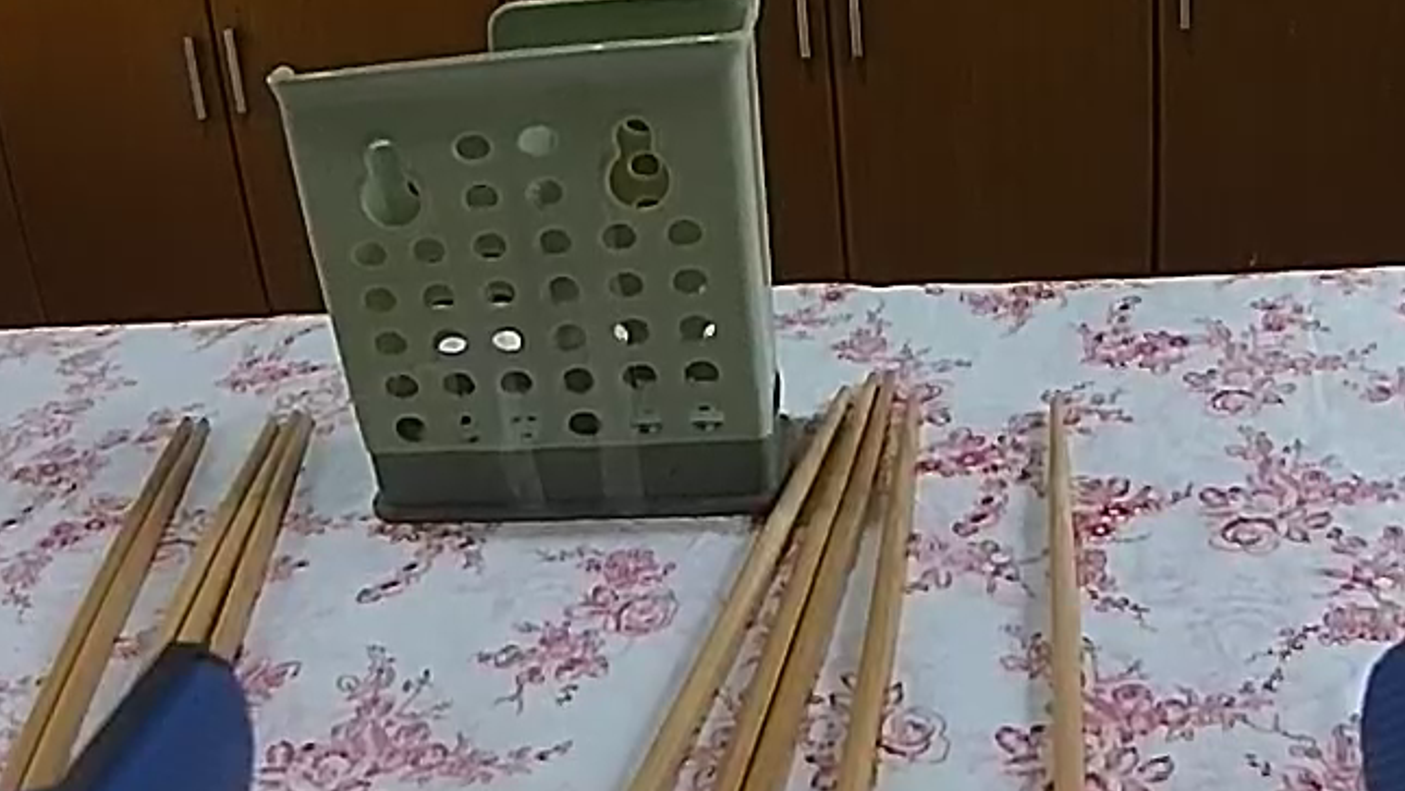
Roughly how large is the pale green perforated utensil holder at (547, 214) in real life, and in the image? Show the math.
Physical span ~ 15.3 cm
Opposite edges: (513, 4), (542, 515)
Span in the image = sqrt((542 - 513)**2 + (515 - 4)**2) = 512 px
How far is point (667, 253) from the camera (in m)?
0.359
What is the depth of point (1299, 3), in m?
1.468
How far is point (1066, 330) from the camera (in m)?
0.490
